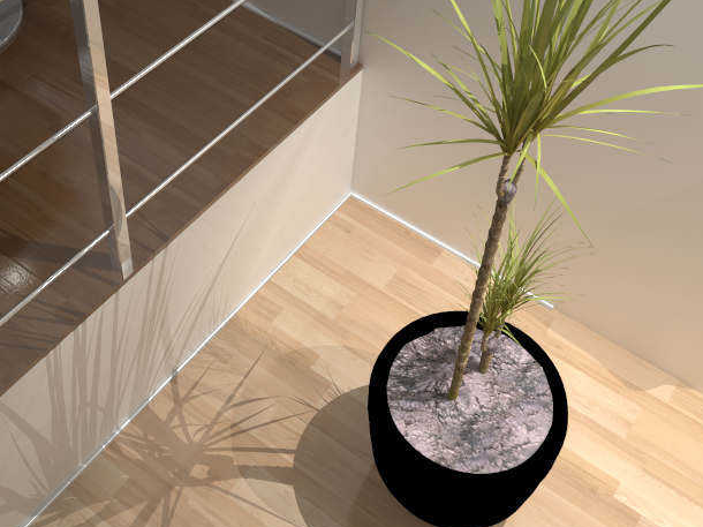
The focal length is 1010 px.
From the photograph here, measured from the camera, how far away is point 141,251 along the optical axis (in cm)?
196

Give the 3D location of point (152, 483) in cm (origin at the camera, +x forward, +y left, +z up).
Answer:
(217, 41, -45)

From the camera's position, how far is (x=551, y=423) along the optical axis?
1.94 m

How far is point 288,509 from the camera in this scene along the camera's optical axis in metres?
2.16

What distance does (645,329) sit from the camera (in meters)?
2.37

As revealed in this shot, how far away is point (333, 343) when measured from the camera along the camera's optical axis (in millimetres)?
2409

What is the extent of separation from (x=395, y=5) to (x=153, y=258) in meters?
0.75

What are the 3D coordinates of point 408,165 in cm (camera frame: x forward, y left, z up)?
(249, -14, 24)

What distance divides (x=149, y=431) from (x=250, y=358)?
0.28 metres

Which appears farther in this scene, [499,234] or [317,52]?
[317,52]

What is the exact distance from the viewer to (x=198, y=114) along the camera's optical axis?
2.20 m

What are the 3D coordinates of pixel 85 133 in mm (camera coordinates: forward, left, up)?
(2146, 571, 278)

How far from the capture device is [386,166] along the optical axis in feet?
8.33

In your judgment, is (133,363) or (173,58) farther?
(173,58)

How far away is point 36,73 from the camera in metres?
2.25

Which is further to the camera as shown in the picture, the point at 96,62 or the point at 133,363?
the point at 133,363

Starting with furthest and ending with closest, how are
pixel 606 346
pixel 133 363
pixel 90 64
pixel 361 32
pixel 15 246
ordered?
pixel 606 346
pixel 361 32
pixel 133 363
pixel 15 246
pixel 90 64

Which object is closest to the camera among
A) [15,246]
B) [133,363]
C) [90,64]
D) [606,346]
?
[90,64]

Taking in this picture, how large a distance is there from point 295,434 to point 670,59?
3.64 ft

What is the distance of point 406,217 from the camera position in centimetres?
263

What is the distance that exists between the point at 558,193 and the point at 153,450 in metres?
1.24

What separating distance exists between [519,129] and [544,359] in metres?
0.75

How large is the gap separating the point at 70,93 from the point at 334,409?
915mm
